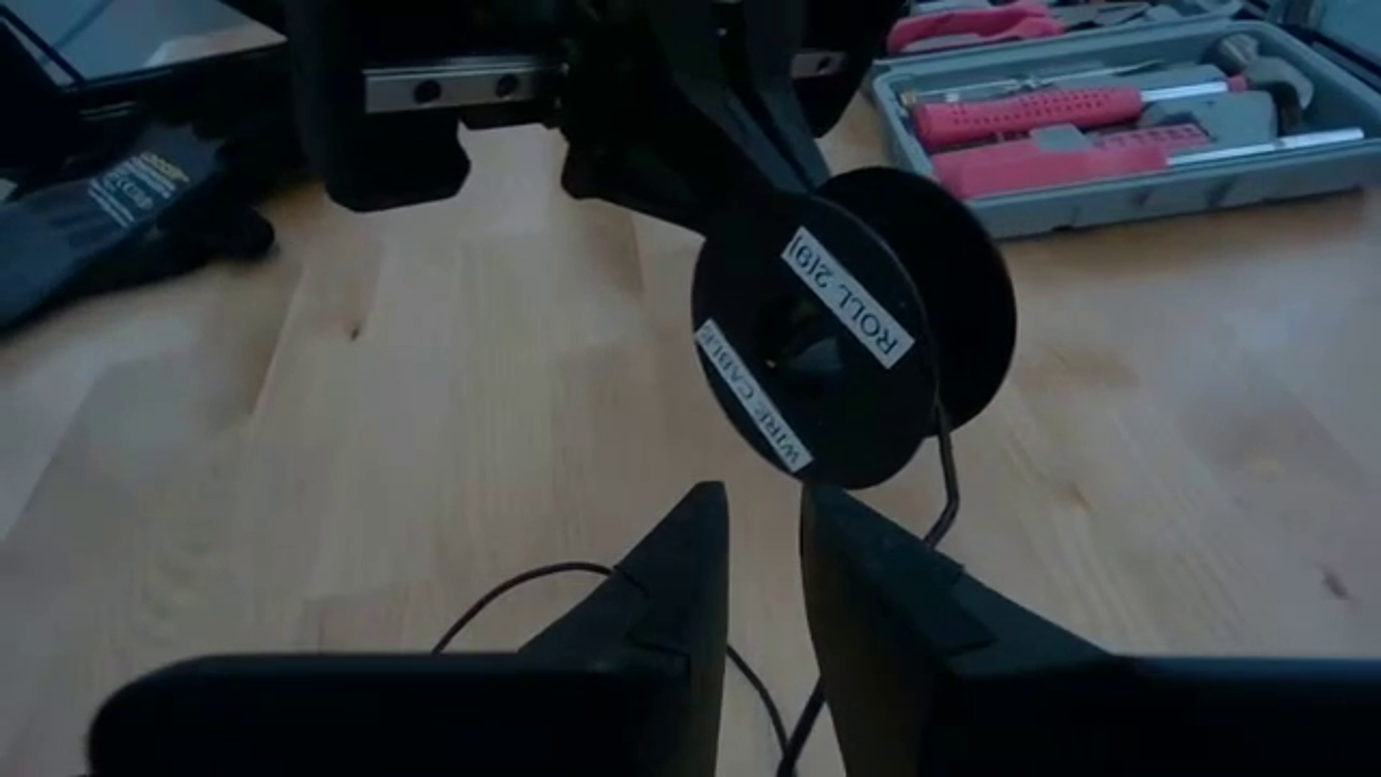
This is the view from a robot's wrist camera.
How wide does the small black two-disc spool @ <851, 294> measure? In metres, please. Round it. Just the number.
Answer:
0.07
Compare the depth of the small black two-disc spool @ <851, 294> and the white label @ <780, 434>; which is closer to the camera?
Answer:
small black two-disc spool
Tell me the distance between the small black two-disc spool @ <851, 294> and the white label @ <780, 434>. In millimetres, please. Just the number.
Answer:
41
